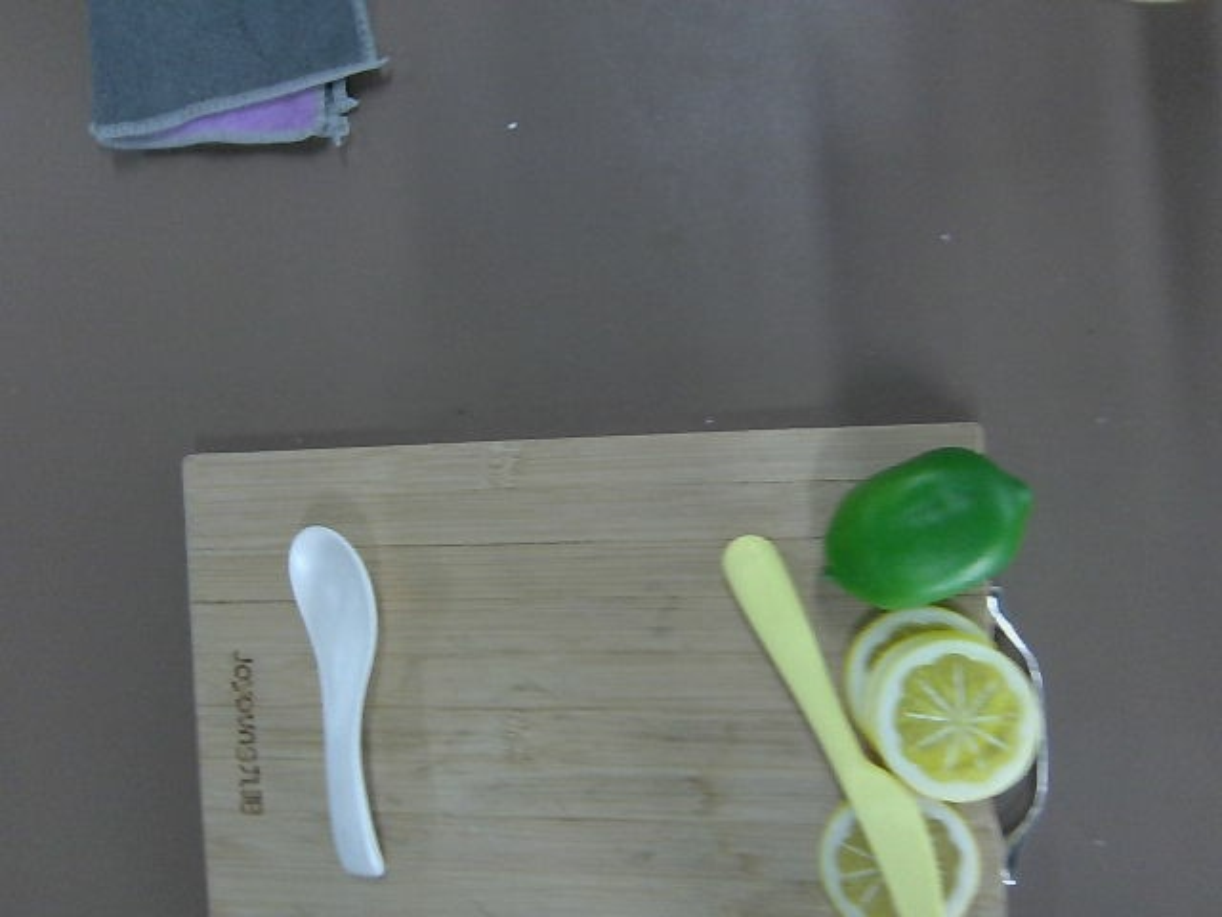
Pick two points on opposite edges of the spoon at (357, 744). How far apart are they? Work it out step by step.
Real span ≈ 14.6 cm
Opposite edges: (322, 528), (379, 875)
Apparent span = √((379 − 322)² + (875 − 528)²) = 352 px
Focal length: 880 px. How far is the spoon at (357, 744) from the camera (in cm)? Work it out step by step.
Distance = focal length × real span / apparent span = 880 × 14.6 / 352 = 36.5 cm
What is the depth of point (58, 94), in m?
0.403
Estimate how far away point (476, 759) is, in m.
0.363
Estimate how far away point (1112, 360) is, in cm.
33.8
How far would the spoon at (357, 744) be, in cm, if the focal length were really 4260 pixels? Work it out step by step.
Distance = focal length × real span / apparent span = 4260 × 14.6 / 352 = 176.7 cm
